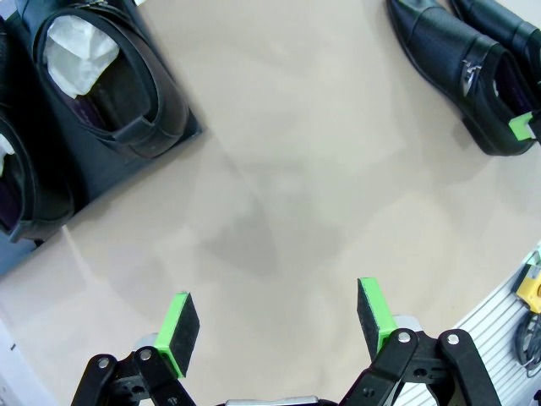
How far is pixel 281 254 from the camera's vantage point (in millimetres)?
338

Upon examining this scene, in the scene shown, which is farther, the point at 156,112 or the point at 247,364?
the point at 247,364

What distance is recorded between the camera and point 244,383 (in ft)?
1.126

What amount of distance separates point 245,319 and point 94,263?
0.199m

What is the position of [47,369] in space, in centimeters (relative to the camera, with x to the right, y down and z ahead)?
(-34.7, 24.9, 33.5)

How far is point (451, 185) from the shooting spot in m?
0.341

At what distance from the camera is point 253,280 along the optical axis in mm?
339

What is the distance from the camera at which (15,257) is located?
0.268m

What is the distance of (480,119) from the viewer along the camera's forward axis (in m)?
0.293

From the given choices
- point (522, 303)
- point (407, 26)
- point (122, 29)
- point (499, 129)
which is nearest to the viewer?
point (122, 29)

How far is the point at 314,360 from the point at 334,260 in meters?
0.130

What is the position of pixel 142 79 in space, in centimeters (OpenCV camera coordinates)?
(-8.8, -8.8, 18.4)

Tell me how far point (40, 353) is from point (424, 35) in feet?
2.261

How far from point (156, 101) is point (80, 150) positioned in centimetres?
12.8

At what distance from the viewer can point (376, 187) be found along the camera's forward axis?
1.110 feet

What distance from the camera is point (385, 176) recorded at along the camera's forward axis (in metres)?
0.338

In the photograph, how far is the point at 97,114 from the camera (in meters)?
0.214

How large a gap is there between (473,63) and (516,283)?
0.485 metres

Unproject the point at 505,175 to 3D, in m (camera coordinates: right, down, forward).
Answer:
(0.330, -0.046, 0.343)

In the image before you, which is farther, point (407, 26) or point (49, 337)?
point (49, 337)

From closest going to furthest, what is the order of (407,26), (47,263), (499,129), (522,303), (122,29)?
(122,29), (499,129), (407,26), (47,263), (522,303)

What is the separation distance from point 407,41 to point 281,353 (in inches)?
16.34

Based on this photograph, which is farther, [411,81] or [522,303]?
[522,303]
